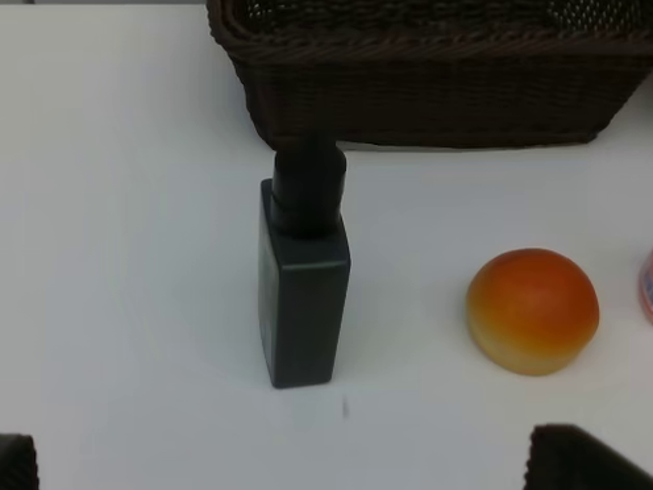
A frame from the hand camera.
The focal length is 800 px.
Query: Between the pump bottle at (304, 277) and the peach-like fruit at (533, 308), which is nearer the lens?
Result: The pump bottle.
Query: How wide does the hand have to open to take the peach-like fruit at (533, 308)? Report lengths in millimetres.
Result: Around 65 millimetres.
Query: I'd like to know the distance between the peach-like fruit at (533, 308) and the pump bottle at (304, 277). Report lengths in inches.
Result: Around 5.5 inches.
